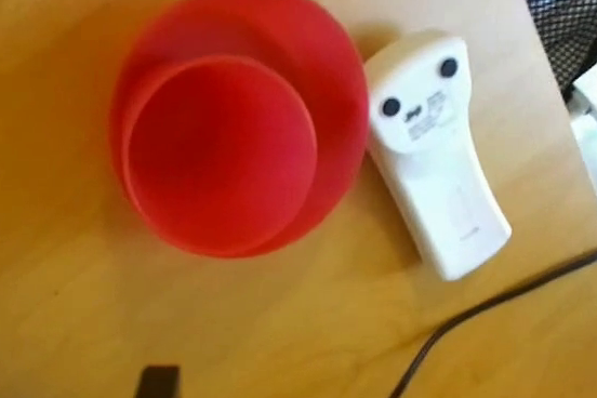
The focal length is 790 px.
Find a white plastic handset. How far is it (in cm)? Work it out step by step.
Pixel: (422, 147)
Opposite edges: (380, 170), (474, 147)
Size in pixels = sqrt((474 - 380)^2 + (170 - 147)^2) = 97 px
True size ≈ 5.1 cm
Depth = focal length * true size / size in pixels = 790 * 5.1 / 97 = 41.5 cm
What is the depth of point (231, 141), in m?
0.329
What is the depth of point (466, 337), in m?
0.487
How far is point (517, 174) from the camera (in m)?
0.452
